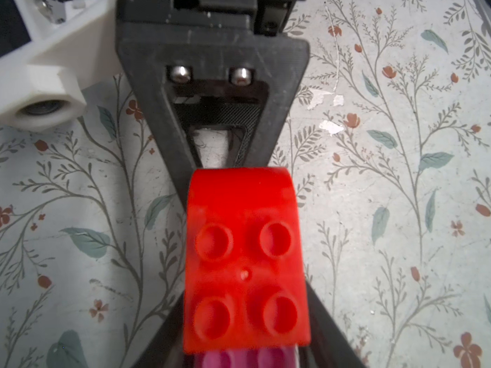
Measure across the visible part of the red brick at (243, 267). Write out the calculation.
Physical size ≈ 3.2 cm
Opposite edges: (185, 267), (303, 267)
Size in pixels = 303 - 185 = 118 px
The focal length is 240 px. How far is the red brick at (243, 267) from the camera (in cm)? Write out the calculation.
Depth = focal length * physical size / size in pixels = 240 * 3.2 / 118 = 6.5 cm
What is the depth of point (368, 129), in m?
0.18
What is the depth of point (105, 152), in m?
0.17
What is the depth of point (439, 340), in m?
0.14
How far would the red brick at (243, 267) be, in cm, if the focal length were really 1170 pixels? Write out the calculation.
Depth = focal length * physical size / size in pixels = 1170 * 3.2 / 118 = 31.7 cm
